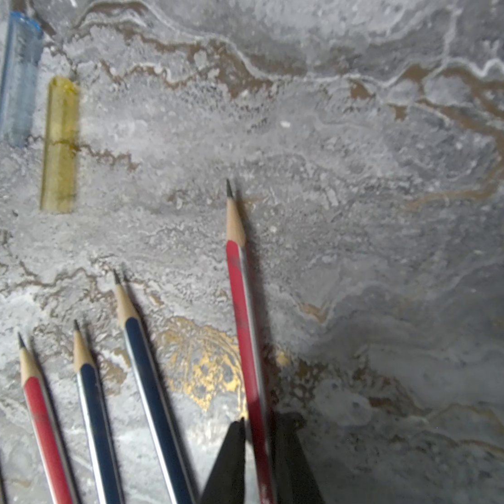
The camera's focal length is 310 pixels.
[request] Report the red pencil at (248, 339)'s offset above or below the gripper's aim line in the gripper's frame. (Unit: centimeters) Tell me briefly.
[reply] It's 2.4 centimeters up.
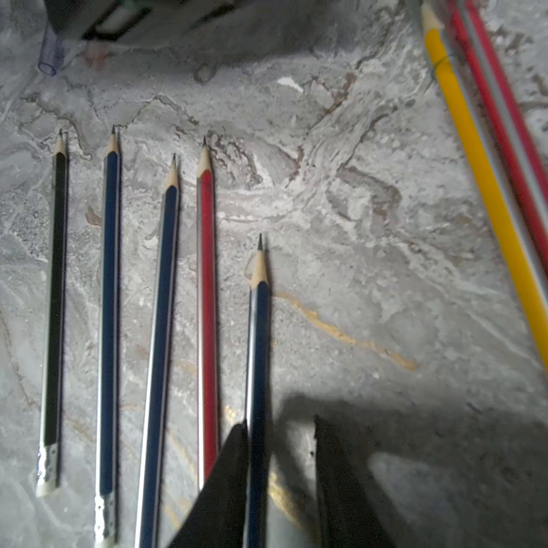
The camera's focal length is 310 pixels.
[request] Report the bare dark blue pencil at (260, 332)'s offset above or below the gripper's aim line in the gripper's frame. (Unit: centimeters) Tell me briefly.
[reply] It's 1.9 centimeters up.
